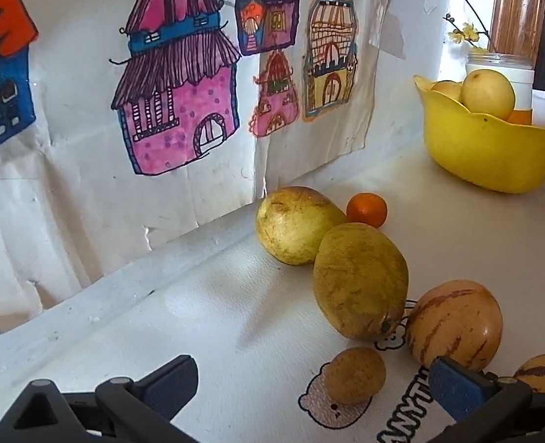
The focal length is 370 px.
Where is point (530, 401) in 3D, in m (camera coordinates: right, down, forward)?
(0.068, 0.046, 0.069)

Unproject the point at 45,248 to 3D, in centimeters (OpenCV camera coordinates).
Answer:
(-10.4, 0.8, 14.2)

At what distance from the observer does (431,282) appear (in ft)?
0.769

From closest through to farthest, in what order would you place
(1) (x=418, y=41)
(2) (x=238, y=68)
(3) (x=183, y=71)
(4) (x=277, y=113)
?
1. (3) (x=183, y=71)
2. (2) (x=238, y=68)
3. (4) (x=277, y=113)
4. (1) (x=418, y=41)

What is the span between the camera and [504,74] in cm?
30.2

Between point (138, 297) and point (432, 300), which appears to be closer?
point (432, 300)

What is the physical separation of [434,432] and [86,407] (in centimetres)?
15.0

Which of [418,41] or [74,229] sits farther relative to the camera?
[418,41]

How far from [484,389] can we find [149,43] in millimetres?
197

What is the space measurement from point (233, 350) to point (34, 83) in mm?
164

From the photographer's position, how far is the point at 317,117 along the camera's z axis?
0.923 feet

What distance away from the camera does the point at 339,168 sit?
0.351m

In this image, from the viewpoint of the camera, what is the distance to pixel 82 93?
0.471 feet

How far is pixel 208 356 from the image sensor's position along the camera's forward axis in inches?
7.07

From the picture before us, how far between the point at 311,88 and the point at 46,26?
191 mm

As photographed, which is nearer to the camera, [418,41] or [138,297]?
[138,297]

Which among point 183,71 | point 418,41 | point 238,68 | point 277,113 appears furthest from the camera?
point 418,41

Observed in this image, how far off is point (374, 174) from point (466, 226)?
0.117 m

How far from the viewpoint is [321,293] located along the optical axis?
0.185 metres

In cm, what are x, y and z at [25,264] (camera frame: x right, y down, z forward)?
(-11.1, 1.5, 13.5)

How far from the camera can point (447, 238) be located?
11.07 inches

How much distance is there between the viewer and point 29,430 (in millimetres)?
59

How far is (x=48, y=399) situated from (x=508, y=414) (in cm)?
11.7
